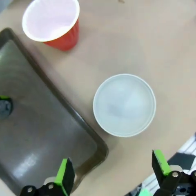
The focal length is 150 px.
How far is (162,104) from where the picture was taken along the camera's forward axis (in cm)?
29.8

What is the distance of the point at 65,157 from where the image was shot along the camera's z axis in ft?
0.99

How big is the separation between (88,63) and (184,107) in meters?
0.23

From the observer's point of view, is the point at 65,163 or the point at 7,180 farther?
the point at 7,180

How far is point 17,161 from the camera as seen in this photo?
304 mm

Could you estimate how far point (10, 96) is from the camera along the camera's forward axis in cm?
29.7

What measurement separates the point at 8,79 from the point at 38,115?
11.5 centimetres

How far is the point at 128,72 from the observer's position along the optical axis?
0.969 ft

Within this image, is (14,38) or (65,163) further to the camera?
(14,38)

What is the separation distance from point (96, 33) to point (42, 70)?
13.7 cm

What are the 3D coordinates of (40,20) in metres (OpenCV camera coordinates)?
(-0.094, -0.124, 0.204)

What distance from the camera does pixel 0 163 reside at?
304mm

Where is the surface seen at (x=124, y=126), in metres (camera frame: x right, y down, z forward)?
(0.052, 0.057, 0.283)

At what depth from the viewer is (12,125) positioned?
29.9cm

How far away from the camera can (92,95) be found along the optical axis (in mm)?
300

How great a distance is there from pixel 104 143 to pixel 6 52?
30.5 centimetres
